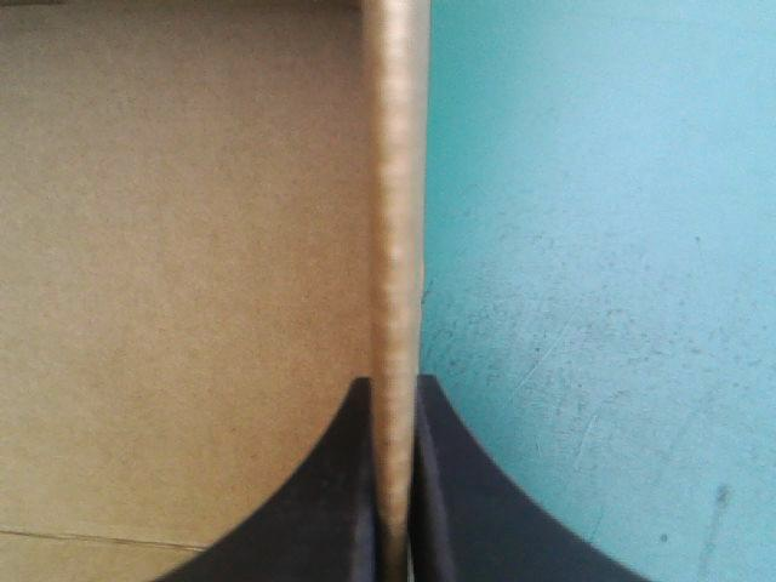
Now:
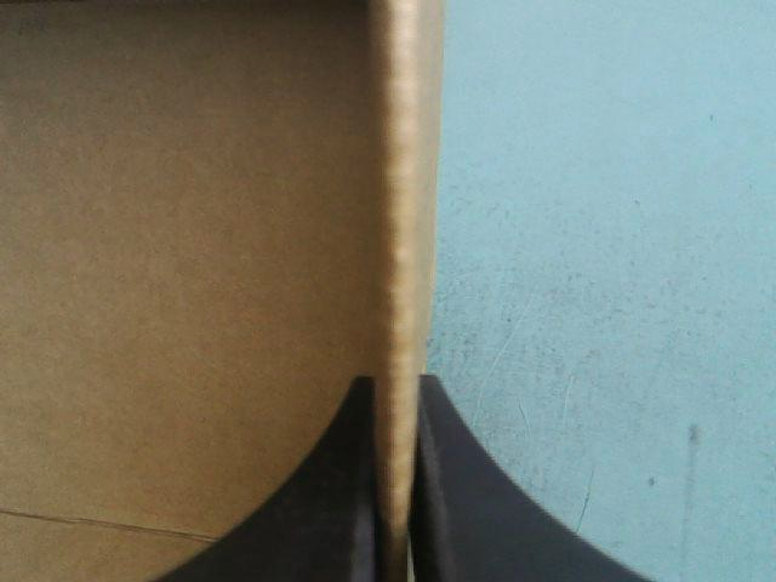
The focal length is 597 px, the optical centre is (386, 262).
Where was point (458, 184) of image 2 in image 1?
[507, 210]
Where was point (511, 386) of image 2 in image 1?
[528, 415]
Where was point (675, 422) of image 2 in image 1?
[704, 479]
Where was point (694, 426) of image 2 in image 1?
[724, 486]
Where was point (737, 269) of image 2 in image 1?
out of view
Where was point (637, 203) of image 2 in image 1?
[697, 240]
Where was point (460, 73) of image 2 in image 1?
[525, 99]
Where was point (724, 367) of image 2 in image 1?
[772, 428]
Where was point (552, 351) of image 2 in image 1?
[577, 385]
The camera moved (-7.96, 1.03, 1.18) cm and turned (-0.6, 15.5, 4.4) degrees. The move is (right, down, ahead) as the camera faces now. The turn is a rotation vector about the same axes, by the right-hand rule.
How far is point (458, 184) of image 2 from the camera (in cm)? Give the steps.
Match in image 1: (507, 210)
Lens distortion: small
Corrected for the turn = (507, 210) rotated by (0.6, -15.5, -4.4) degrees = (339, 202)
Disparity in x = 339 - 458 = -119 px
Pixels from centre = 339 - 386 = -47 px
Depth = (focal length × move right - pixels from centre × move ahead) / disparity = (597 × (-7.96) - (-47) × 1.18) / (-119) = (-4752.12 - (-55.46)) / (-119) = -4696.66 / (-119) = 39.5 cm
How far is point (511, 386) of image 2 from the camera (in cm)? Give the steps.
Match in image 1: (528, 415)
Lens distortion: small
Corrected for the turn = (528, 415) rotated by (0.6, -15.5, -4.4) degrees = (375, 399)
Disparity in x = 375 - 511 = -136 px
Pixels from centre = 375 - 386 = -11 px
Depth = (focal length × move right - pixels from centre × move ahead) / disparity = (597 × (-7.96) - (-11) × 1.18) / (-136) = (-4752.12 - (-12.98)) / (-136) = -4739.14 / (-136) = 34.8 cm
